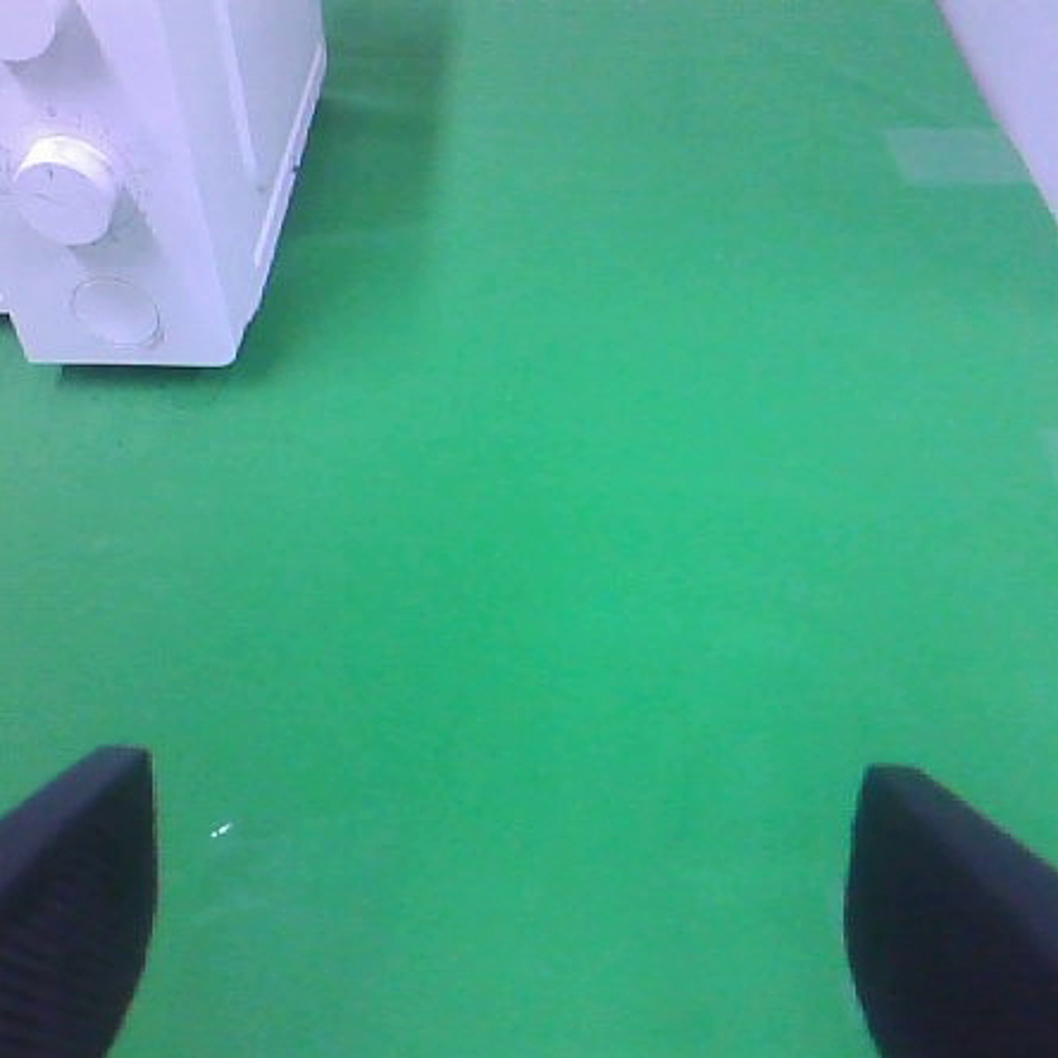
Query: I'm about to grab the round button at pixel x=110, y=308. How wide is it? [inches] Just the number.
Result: 1.4
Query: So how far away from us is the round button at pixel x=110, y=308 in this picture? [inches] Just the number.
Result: 20.0
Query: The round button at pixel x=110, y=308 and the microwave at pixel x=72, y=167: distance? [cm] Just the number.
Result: 7.6
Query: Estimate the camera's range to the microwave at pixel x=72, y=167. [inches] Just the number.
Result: 17.4
